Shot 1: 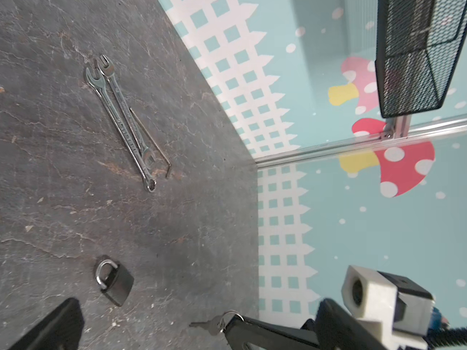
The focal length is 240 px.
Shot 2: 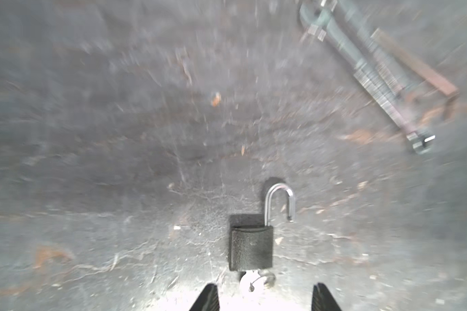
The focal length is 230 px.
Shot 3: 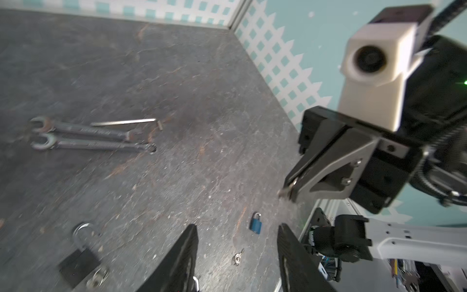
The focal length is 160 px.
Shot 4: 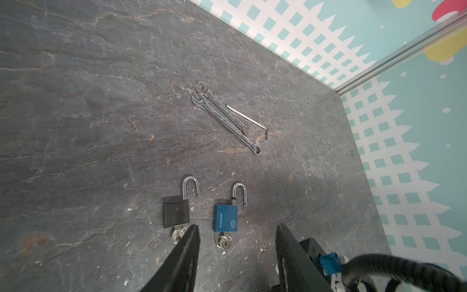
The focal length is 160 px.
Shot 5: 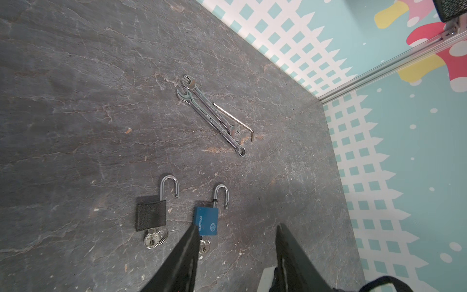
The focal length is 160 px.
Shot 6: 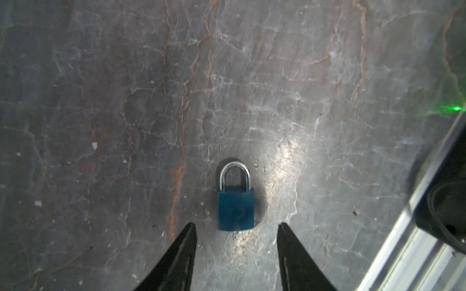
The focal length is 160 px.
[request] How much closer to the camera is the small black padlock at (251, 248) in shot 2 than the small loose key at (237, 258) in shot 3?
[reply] 17.3 cm
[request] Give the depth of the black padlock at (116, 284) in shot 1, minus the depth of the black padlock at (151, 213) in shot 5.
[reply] 7.7 cm
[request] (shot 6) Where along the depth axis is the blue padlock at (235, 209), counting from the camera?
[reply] 10.4 cm
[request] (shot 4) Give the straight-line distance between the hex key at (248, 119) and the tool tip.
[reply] 28.1 cm
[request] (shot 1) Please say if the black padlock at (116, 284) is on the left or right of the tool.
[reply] left
